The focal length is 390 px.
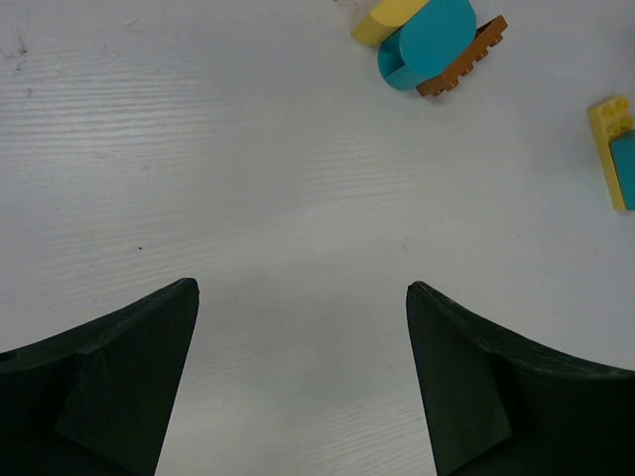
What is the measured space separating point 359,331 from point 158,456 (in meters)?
0.186

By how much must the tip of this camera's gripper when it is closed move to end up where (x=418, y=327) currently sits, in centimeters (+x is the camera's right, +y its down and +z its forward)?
(4.1, 1.1, -1.9)

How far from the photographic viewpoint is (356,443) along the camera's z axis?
291 mm

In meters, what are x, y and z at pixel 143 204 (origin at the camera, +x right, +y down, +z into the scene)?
(-0.102, -0.024, 0.232)

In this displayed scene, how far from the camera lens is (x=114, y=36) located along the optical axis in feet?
0.716

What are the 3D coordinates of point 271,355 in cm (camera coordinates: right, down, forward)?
(-2.9, 7.6, 26.5)

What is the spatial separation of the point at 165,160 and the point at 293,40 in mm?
112

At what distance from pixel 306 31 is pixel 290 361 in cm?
22.1

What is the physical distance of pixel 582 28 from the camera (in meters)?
0.314

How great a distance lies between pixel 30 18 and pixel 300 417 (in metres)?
0.292

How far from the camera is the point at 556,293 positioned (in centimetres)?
33.3

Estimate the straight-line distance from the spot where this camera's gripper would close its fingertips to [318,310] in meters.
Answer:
0.126

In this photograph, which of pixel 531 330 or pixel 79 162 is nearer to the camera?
pixel 79 162

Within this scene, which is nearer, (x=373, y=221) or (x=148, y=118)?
(x=148, y=118)

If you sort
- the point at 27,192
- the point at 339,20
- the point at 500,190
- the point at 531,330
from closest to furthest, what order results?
the point at 27,192 → the point at 339,20 → the point at 500,190 → the point at 531,330

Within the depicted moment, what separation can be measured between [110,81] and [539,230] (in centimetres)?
33.1

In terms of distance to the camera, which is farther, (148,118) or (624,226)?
(624,226)

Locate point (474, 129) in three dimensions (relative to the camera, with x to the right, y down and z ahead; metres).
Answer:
(0.123, -0.087, 0.293)

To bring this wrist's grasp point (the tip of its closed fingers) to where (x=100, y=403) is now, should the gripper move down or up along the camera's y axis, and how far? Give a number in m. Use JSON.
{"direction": "down", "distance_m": 0.018}

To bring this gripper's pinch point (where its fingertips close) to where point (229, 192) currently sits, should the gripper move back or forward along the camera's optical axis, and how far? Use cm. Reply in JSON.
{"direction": "forward", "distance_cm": 9.6}

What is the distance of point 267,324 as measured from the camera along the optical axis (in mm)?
262

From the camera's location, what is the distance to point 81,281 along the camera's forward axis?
22.6 cm

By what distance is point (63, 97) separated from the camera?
0.702 ft

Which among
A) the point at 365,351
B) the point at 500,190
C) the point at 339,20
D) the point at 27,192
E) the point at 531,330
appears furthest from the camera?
the point at 531,330

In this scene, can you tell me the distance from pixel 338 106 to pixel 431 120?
72 mm

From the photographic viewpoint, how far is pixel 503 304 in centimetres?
31.8

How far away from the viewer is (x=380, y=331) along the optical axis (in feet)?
0.942
